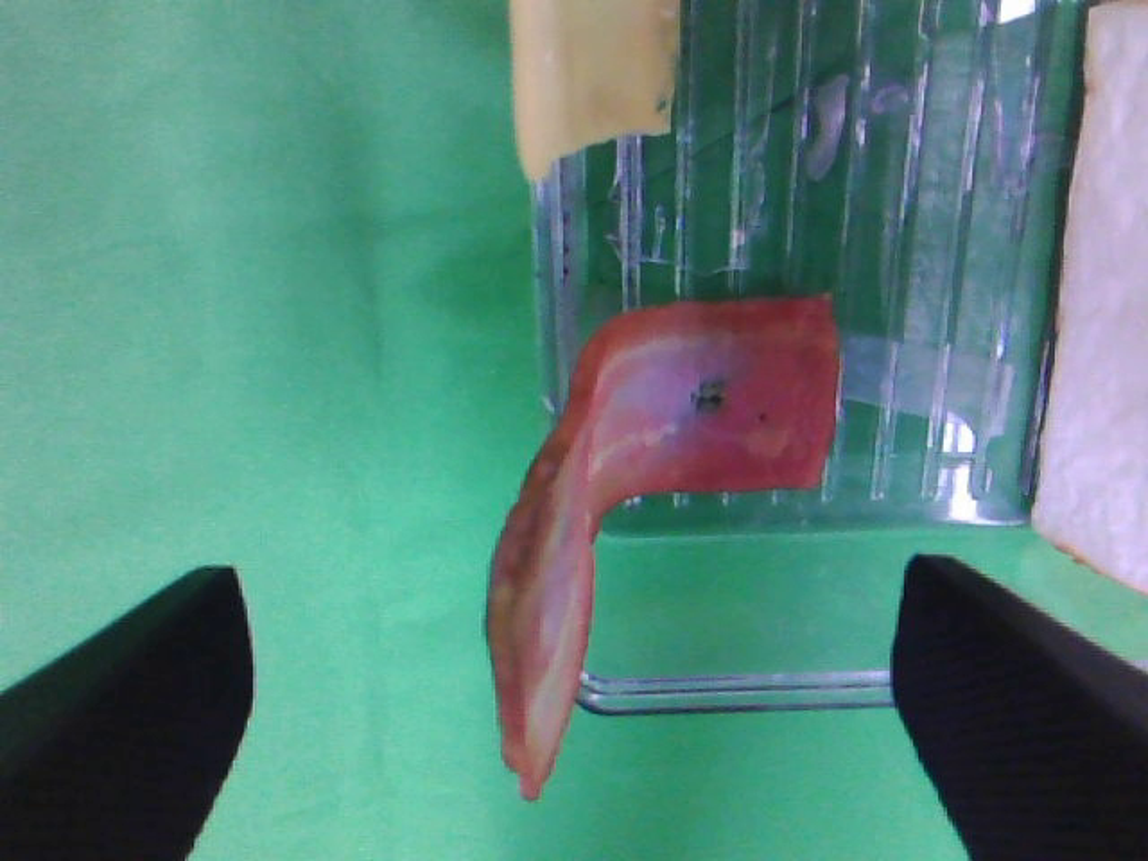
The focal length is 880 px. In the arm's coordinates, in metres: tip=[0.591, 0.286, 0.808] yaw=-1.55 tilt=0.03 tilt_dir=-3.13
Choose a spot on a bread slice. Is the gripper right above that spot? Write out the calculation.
Bread slice: pixel (1089, 510)
Where the gripper would land: (569, 623)
Error right in the picture ~ 0.104 m
Error up in the picture ~ -0.010 m (measured in the arm's xy plane; from this camera angle, the point appears above the landing spot)
Picture right, in the arm's axes = (cos(yaw), sin(yaw)) = (cos(-1.55), sin(-1.55)) = (0.021, -1.000)
Picture up, in the arm's axes = (-sin(yaw), cos(yaw)) = (1.000, 0.021)
Move = error right * picture right + error up * picture up = 0.104 * (0.021, -1.000) + (-0.010) * (1.000, 0.021) = (-0.008, -0.104) m
Goal = tip + move = (0.591, 0.286) + (-0.008, -0.104) = (0.583, 0.182) m
Distance to move = sqrt((-0.008)**2 + (-0.104)**2) = 0.104 m
Lined up (within 0.02 m)? 0.104 >= 0.02, so no
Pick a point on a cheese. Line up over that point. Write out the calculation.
Cheese: pixel (596, 61)
Where the gripper would land: (569, 623)
Error right in the picture ~ 0.002 m
Error up in the picture ~ 0.071 m
Picture right, in the arm's axes = (cos(yaw), sin(yaw)) = (cos(-1.55), sin(-1.55)) = (0.021, -1.000)
Picture up, in the arm's axes = (-sin(yaw), cos(yaw)) = (1.000, 0.021)
Move = error right * picture right + error up * picture up = 0.002 * (0.021, -1.000) + 0.071 * (1.000, 0.021) = (0.071, -0.001) m
Goal = tip + move = (0.591, 0.286) + (0.071, -0.001) = (0.662, 0.285) m
Distance to move = sqrt(0.071**2 + (-0.001)**2) = 0.071 m
Lined up already (within 0.02 m)? 0.071 >= 0.02, so no
